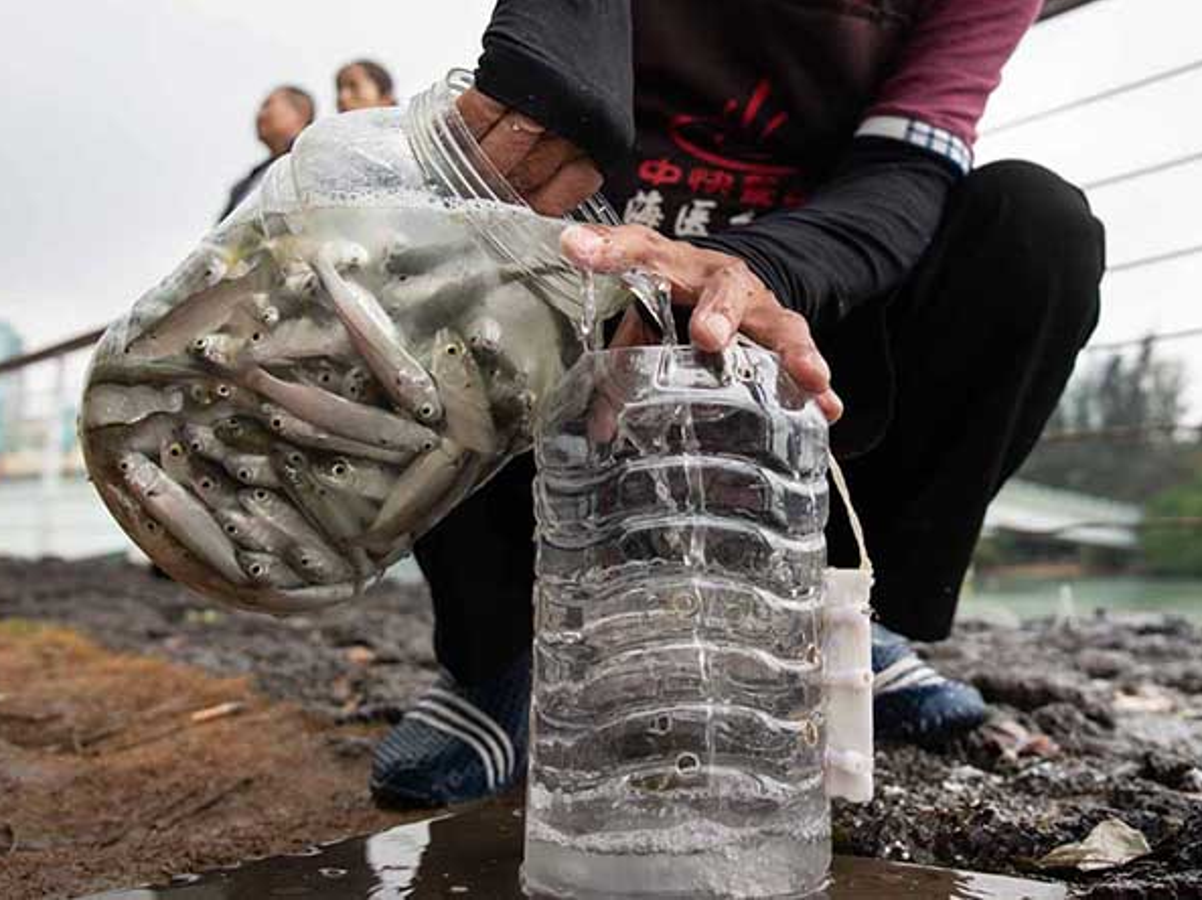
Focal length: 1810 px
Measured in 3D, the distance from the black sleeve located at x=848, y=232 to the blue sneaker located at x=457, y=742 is 0.70 m.
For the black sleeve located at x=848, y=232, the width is 0.12 m.
